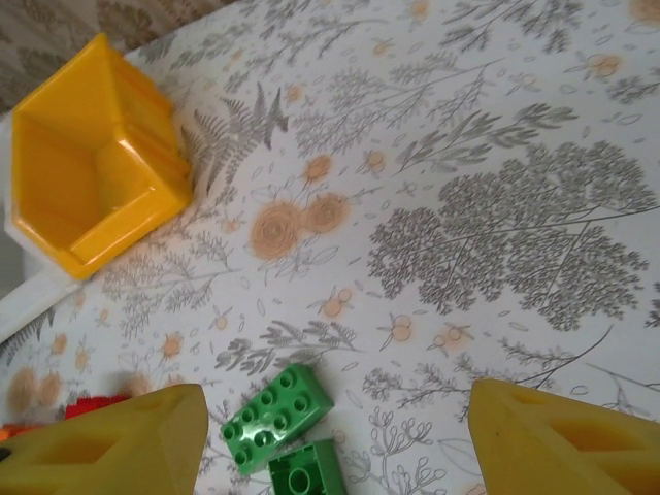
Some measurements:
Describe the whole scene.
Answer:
A pale surface printed with grey plants and orange flowers holds a yellow-orange plastic bin and some green toy bricks. Red and orange items peek in at the lower left. Two yellow gripper fingers show at the bottom of the view.
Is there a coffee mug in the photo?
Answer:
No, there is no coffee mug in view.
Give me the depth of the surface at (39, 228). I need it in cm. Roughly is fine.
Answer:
32cm
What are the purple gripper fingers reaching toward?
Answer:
The gripper fingers are yellow, not purple; green toy bricks lie between them.
